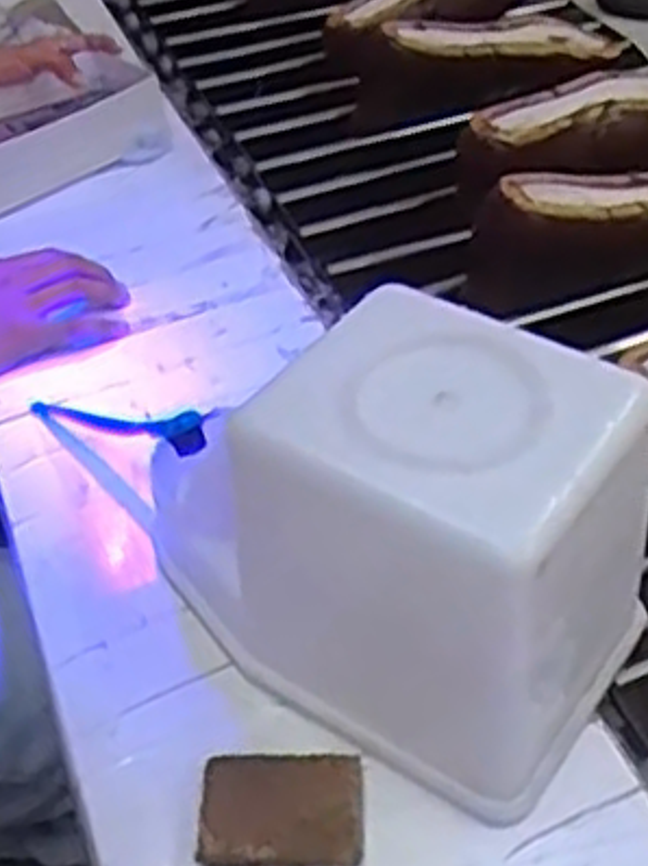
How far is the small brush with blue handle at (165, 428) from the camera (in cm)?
70.8
